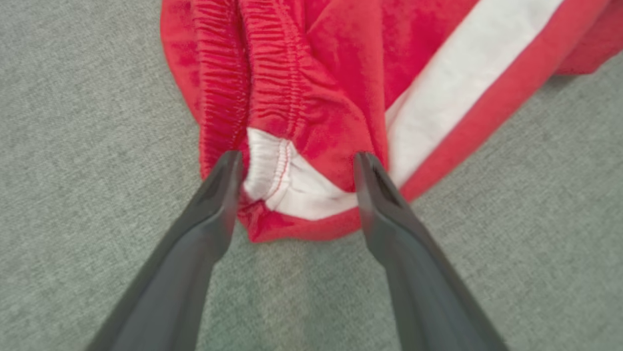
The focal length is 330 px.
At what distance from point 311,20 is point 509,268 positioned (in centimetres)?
11.2

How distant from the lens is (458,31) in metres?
0.10

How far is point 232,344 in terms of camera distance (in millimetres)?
104

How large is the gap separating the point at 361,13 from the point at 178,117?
75 millimetres

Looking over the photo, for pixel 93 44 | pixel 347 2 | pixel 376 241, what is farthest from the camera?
pixel 93 44

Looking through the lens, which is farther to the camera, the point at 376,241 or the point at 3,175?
the point at 3,175

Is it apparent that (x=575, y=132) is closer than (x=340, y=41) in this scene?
No

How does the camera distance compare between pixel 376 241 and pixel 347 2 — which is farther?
pixel 347 2

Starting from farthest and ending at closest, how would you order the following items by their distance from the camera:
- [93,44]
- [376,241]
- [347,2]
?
[93,44] → [347,2] → [376,241]

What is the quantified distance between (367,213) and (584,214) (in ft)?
0.33

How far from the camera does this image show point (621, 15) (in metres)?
0.12

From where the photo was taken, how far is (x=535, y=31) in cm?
9.2

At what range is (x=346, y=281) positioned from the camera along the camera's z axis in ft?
0.37

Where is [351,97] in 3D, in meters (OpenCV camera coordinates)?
(0.013, -0.026, 0.107)

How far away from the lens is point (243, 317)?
0.11 metres

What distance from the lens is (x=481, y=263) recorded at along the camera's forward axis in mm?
119

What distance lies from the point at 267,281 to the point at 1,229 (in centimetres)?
9.4

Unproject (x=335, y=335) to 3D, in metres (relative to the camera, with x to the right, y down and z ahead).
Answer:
(0.008, 0.051, 0.109)

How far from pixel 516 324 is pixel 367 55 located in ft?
0.34

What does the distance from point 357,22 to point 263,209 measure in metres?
0.07

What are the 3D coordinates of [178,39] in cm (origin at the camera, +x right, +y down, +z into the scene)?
(-5.1, -5.3, 11.7)

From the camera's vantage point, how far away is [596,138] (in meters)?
0.13

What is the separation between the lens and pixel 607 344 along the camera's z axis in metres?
0.12
